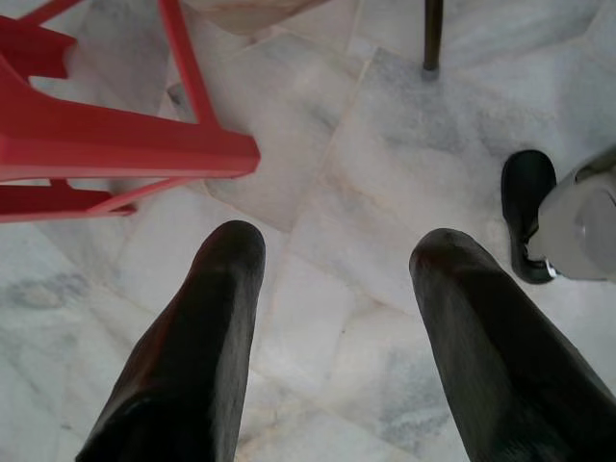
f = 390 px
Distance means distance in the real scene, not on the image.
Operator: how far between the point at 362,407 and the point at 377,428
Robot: roughly 1.9 inches
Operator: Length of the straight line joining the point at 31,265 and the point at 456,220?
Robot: roughly 36.0 inches
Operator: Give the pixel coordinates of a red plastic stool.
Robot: 107,144
